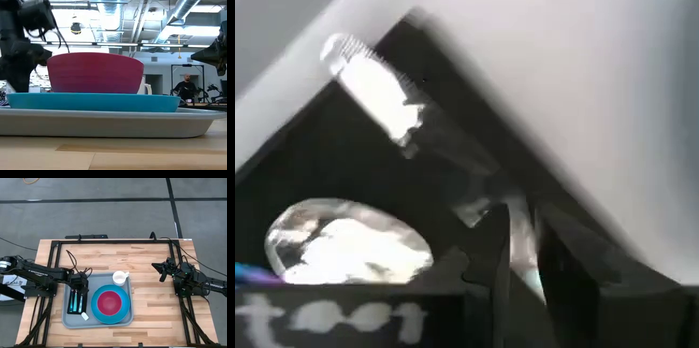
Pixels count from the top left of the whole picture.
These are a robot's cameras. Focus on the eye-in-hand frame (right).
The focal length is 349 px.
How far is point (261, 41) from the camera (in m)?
0.107
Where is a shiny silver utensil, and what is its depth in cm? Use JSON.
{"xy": [380, 97], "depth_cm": 11.7}
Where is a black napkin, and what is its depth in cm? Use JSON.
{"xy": [309, 166], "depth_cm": 11.8}
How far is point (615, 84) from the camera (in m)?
0.144
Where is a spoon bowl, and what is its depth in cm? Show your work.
Pixel: (347, 242)
Edges: (264, 241), (424, 240)
Size in pixels = √((424 - 264)² + (241 - 240)²) = 160 px
Actual size ≈ 5.1 cm
Depth = focal length · actual size / size in pixels = 349 · 5.1 / 160 = 11.1 cm
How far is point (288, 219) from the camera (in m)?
0.111
